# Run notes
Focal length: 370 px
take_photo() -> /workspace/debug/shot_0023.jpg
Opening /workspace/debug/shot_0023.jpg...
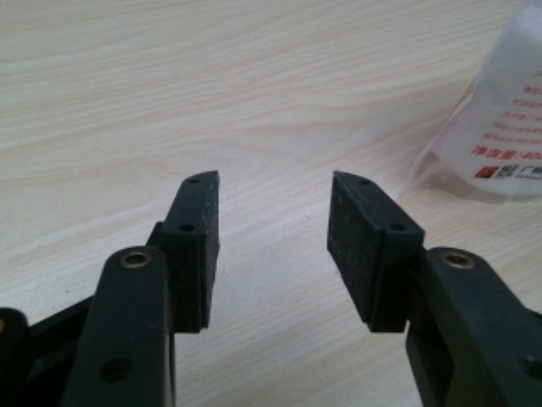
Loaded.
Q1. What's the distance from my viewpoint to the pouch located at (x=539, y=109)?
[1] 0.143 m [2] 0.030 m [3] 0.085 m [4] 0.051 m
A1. [1] 0.143 m

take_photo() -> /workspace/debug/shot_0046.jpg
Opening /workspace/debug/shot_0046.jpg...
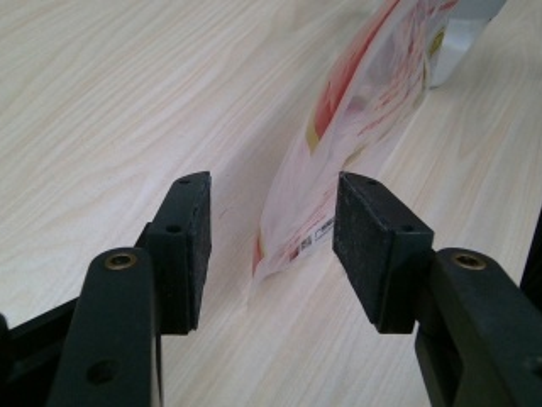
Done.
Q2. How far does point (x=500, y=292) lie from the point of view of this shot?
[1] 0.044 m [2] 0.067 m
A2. [2] 0.067 m

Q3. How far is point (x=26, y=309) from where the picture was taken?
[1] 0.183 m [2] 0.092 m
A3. [1] 0.183 m

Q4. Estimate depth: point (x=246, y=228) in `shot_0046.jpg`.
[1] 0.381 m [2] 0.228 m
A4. [2] 0.228 m

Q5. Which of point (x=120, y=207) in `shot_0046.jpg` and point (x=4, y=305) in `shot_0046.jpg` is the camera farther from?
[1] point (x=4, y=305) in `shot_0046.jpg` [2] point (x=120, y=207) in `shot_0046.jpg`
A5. [2] point (x=120, y=207) in `shot_0046.jpg`

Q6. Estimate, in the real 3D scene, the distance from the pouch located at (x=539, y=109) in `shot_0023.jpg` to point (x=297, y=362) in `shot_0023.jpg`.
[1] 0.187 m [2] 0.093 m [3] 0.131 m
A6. [3] 0.131 m

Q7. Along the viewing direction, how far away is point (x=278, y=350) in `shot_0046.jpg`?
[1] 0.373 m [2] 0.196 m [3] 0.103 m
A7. [2] 0.196 m

